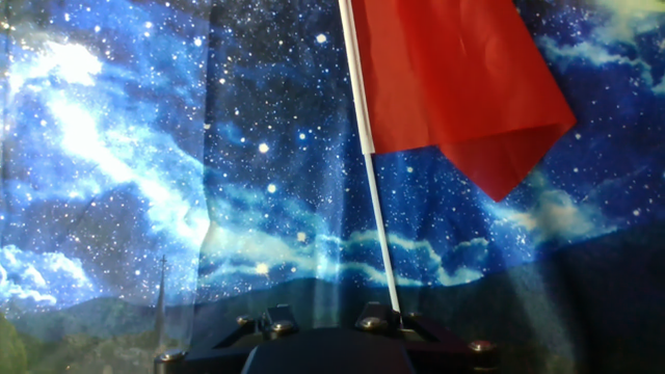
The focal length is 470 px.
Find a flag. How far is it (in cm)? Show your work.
Position in the image: (464, 97)
Edges: (367, 100), (564, 100)
Apparent span = 564 - 367 = 197 px
Real span ≈ 16.7 cm
Distance from the camera = focal length × real span / apparent span = 470 × 16.7 / 197 = 39.8 cm
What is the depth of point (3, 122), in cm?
45.9
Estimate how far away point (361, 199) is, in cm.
42.2
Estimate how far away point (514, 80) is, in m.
0.400
